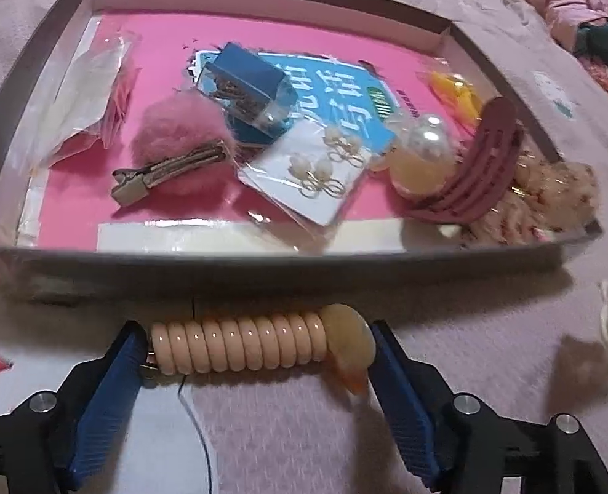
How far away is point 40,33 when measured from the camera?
0.418 ft

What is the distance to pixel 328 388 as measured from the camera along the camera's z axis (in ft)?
0.404

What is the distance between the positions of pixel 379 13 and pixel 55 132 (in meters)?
0.259

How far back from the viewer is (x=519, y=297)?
0.174 m

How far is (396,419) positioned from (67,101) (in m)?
0.184

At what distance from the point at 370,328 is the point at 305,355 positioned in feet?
0.071

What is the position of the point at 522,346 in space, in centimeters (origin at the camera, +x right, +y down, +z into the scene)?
(10.7, 4.8, 15.7)

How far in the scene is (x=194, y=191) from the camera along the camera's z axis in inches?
5.52

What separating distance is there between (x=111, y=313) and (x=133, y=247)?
0.087 ft

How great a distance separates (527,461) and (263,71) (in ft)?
0.494

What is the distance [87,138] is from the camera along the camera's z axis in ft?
0.417

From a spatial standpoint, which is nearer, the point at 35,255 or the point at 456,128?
the point at 35,255

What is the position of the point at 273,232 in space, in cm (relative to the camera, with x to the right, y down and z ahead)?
(-1.2, -0.6, 14.8)

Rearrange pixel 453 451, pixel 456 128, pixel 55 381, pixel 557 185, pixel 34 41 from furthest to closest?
pixel 456 128 > pixel 557 185 > pixel 34 41 > pixel 55 381 > pixel 453 451

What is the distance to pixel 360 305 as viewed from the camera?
0.143m

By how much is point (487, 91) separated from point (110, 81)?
0.268 meters

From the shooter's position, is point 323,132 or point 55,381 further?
point 323,132

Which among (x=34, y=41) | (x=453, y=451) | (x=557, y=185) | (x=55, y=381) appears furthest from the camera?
(x=557, y=185)

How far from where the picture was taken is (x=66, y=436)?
61 mm

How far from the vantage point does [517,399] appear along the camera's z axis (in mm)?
140

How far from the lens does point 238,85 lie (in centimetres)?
13.5

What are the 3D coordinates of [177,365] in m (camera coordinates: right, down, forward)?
(-0.037, 0.036, 0.105)

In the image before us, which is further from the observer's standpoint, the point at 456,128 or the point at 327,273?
the point at 456,128
